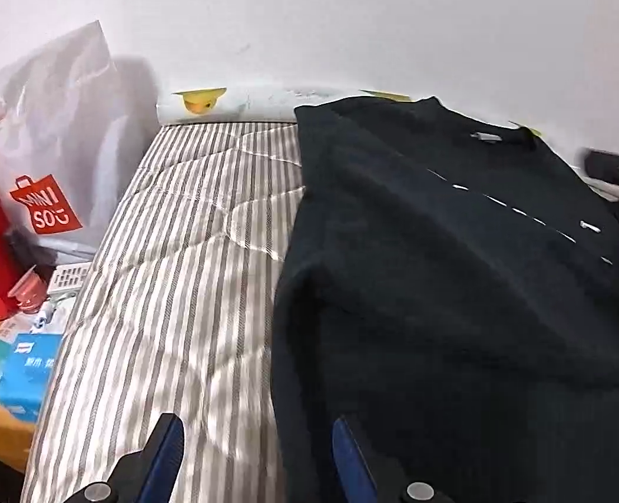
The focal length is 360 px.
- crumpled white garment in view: No
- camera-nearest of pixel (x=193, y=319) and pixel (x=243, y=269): pixel (x=193, y=319)
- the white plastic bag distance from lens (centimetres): 32.5
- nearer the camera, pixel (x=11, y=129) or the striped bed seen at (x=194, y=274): striped bed seen at (x=194, y=274)
